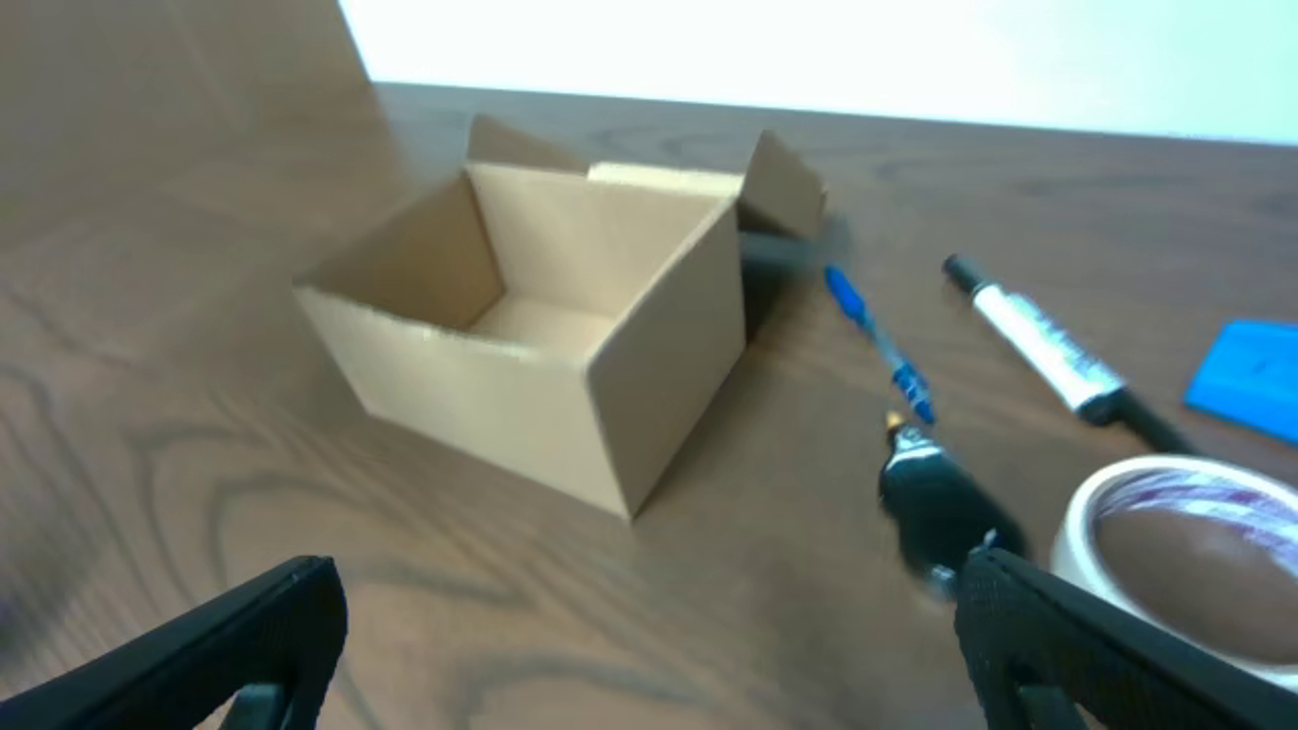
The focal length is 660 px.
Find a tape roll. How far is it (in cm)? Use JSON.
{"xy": [1201, 487], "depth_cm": 25.7}
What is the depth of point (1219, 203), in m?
0.416
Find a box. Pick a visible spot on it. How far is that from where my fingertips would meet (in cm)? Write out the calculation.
Where the fingertips would meet: pixel (641, 604), depth ≈ 9.5 cm
Box: pixel (524, 315), depth ≈ 45.3 cm
Ahead = object depth - fingertip depth = 45.3 - 9.5 = 35.8 cm
Right of the fingertips ≈ -8.1 cm
Down from the fingertips ≈ -6.7 cm
Straight-line distance = √(ahead² + right² + down²) = √(35.8² + (-8.1)² + (-6.7)²) = 37.3 cm
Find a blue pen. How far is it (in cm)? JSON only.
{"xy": [913, 386], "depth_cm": 33.3}
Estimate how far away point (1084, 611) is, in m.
0.073
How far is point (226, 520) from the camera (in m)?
0.355
